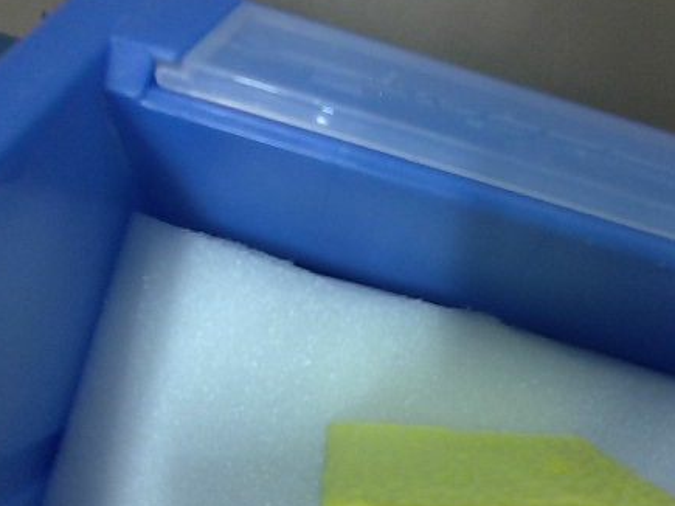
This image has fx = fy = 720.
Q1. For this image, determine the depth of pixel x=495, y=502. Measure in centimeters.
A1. 11.1

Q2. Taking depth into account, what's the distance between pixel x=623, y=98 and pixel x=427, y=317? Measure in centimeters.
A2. 9.5

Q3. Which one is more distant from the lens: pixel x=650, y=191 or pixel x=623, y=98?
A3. pixel x=623, y=98

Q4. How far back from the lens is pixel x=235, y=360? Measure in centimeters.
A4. 17.1

